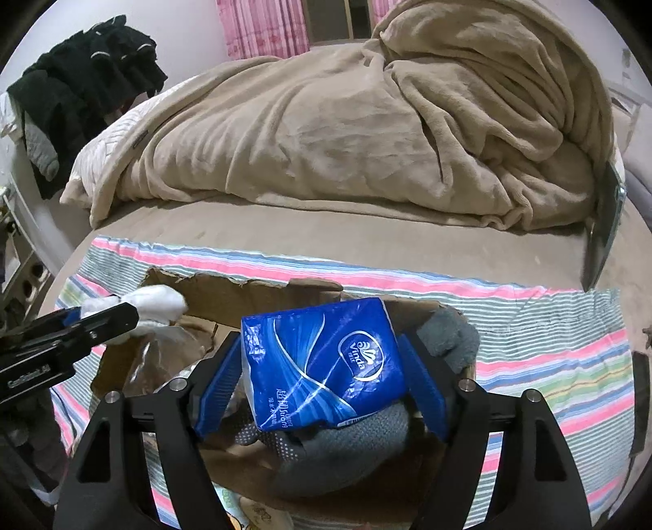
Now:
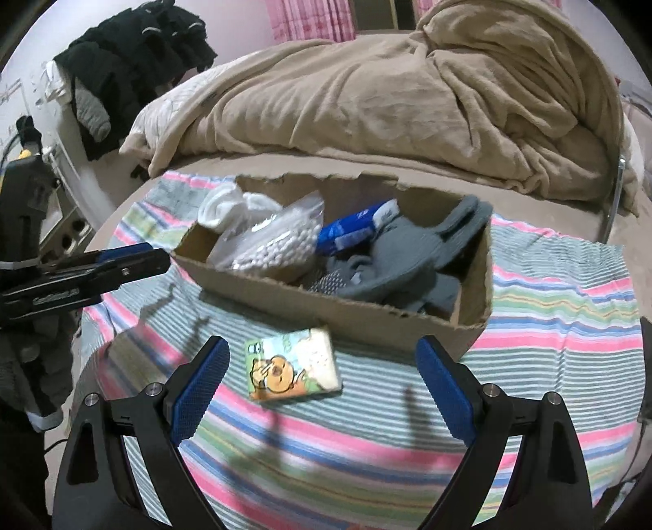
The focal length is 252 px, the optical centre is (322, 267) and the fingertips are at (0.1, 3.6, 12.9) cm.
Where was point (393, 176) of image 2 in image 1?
[333, 285]
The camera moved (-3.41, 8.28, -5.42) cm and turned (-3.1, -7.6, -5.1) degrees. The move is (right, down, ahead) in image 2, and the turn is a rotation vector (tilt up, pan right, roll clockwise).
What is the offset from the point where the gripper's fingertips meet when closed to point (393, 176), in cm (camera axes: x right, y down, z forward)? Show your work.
In image 1: (333, 285)
Lens distortion: too large to triangulate
Estimated depth ≈ 20.3 cm
Right of the camera ≈ 6.2 cm
Down from the camera ≈ -7.9 cm
From the fingertips = (right, down, depth) - fingertips = (6.2, -7.9, 20.3) - (0.1, 3.6, 12.9) = (6.1, -11.5, 7.4) cm
Between the fingers? no
